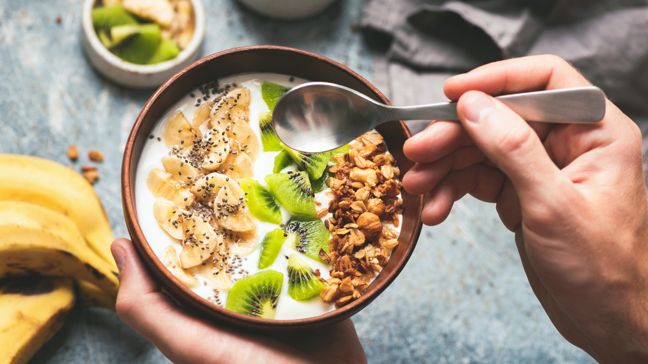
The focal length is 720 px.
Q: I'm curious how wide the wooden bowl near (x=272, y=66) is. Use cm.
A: Just about 14.7cm.
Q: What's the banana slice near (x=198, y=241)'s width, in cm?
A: The banana slice near (x=198, y=241): about 2.4cm.
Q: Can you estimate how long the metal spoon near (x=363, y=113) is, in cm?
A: It's about 16.1cm long.
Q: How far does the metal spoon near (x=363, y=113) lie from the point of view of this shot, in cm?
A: Estimated at 34.9cm.
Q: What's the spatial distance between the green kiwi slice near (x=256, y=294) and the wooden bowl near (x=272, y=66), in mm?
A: My estimate is 124mm.
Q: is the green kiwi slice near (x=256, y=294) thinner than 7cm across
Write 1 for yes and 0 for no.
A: 1
